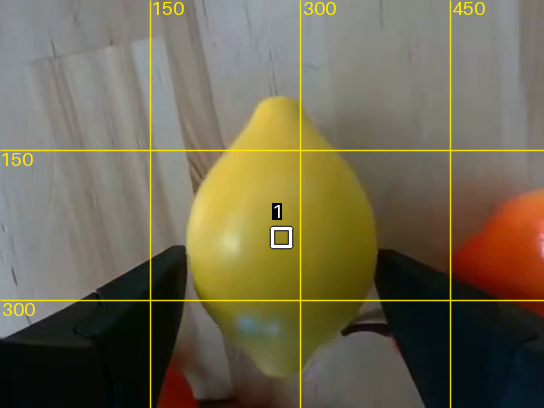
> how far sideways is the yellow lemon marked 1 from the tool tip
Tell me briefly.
0.3 cm left, more or less.
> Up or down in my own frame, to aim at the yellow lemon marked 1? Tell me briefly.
Should be up.
